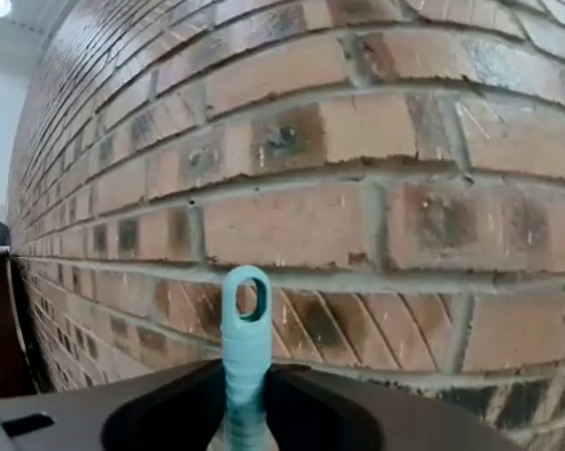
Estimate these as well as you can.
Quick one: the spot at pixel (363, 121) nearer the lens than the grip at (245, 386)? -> no
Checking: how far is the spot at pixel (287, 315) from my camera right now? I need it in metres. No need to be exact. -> 0.13 metres
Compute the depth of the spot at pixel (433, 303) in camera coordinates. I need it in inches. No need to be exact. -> 4 inches
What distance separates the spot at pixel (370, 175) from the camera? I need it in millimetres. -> 117 millimetres
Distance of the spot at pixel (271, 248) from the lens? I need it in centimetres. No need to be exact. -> 13 centimetres
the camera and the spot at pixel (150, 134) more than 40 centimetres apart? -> no
